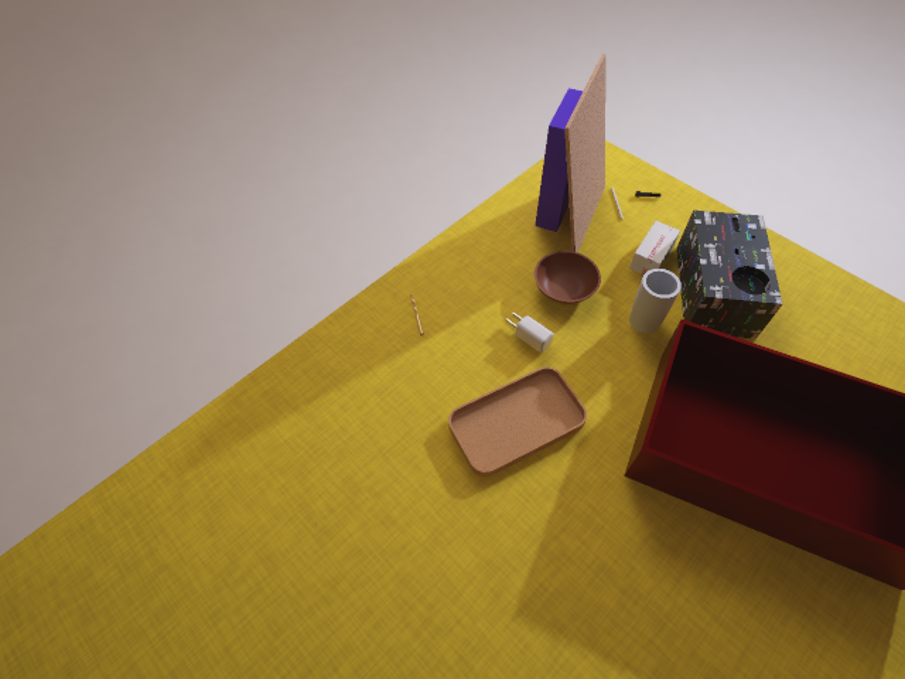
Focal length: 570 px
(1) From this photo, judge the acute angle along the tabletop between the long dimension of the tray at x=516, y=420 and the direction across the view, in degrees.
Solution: 27 degrees.
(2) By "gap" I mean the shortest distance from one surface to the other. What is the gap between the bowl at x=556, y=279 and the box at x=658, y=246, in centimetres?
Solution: 5.3 cm.
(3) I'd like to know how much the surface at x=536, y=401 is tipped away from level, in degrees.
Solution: 0 degrees.
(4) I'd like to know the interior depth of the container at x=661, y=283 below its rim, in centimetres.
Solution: 7.3 cm.
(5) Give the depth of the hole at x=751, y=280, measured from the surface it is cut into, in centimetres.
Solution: 1.4 cm.
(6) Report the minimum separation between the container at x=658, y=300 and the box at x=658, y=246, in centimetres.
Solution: 5.1 cm.
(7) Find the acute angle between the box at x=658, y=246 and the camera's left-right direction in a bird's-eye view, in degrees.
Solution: 57 degrees.
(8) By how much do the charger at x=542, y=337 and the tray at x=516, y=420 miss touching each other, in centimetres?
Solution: 2.6 cm.
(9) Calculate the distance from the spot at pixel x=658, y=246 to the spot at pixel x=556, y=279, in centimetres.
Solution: 13.8 cm.
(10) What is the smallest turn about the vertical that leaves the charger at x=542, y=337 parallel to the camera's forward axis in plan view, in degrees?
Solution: 45 degrees.
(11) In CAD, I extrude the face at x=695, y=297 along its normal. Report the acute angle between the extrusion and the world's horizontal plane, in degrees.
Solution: 0 degrees.
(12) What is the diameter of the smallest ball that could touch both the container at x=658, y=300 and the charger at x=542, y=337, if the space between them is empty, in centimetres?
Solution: 10.3 cm.
